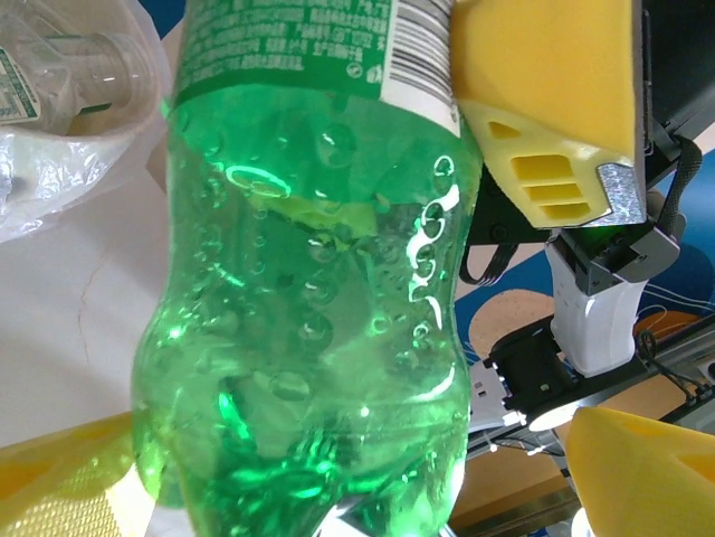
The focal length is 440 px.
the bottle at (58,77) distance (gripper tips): 0.237 meters.
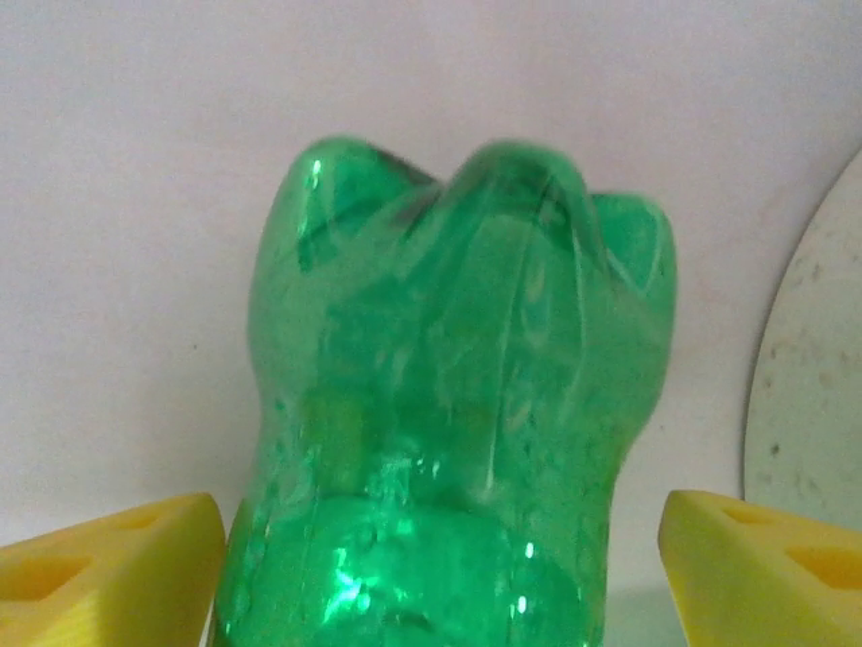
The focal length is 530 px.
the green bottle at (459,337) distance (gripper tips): 0.040 meters.
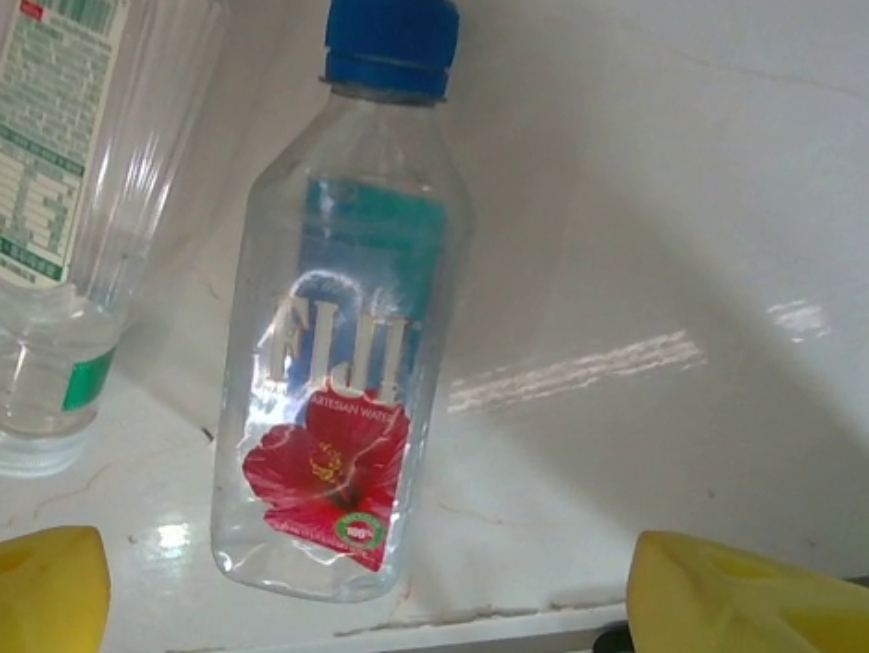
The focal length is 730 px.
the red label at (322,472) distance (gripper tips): 0.090 meters.
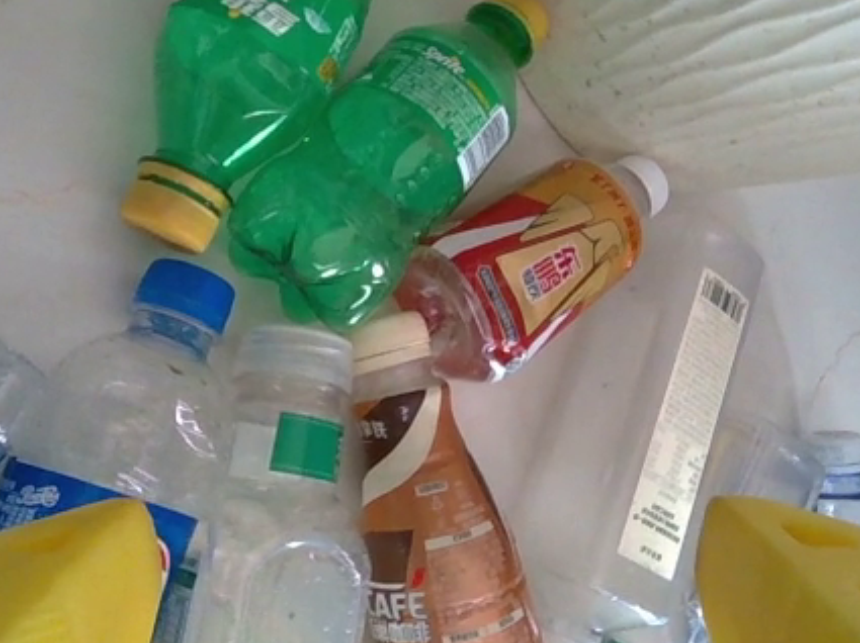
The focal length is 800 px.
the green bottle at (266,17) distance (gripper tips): 0.193 meters.
